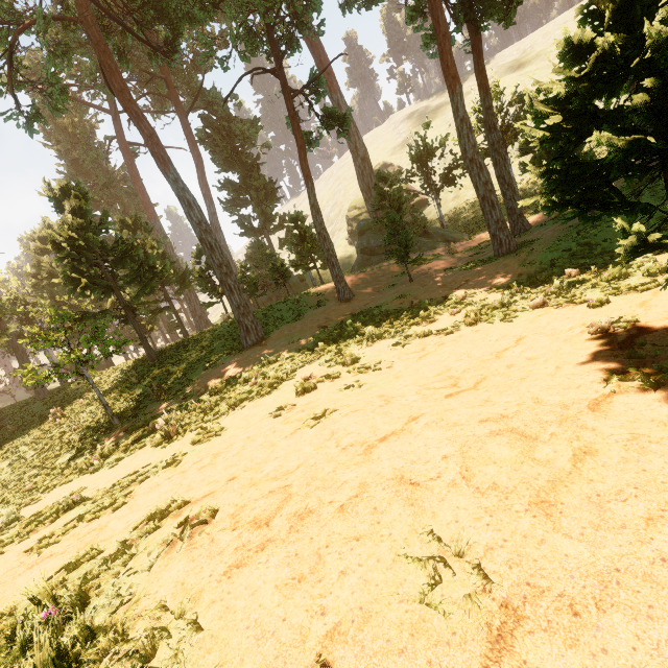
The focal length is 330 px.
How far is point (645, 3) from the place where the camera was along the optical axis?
3.52 metres

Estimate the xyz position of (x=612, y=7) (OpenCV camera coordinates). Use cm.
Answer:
(295, -346, 354)

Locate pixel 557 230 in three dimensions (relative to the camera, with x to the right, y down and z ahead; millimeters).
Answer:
(10290, -4773, 15352)

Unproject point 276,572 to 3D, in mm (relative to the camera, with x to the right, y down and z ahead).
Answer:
(-544, 2240, 3137)

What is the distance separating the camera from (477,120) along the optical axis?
26250mm

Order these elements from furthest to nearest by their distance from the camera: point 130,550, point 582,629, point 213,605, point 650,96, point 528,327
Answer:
point 528,327
point 130,550
point 650,96
point 213,605
point 582,629

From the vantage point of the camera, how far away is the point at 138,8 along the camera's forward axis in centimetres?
1825

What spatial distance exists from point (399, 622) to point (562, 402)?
3.80 m

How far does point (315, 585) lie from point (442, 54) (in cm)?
1951

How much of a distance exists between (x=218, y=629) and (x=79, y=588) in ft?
7.38

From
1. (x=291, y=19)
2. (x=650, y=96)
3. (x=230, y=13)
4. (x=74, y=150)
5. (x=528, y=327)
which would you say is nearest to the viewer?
(x=650, y=96)

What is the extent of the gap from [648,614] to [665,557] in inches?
19.3

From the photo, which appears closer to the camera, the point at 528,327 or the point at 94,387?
the point at 528,327

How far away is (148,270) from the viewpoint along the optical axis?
19953 millimetres

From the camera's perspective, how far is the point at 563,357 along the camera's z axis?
6.07 metres

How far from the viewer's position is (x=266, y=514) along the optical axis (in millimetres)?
4066

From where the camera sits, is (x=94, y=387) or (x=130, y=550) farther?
(x=94, y=387)

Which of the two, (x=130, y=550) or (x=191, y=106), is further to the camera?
(x=191, y=106)

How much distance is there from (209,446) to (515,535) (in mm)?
6828

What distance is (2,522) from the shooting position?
27.3 feet

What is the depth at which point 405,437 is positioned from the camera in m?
4.66

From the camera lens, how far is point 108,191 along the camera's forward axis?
38.6m

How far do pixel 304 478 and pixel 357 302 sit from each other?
1347 centimetres
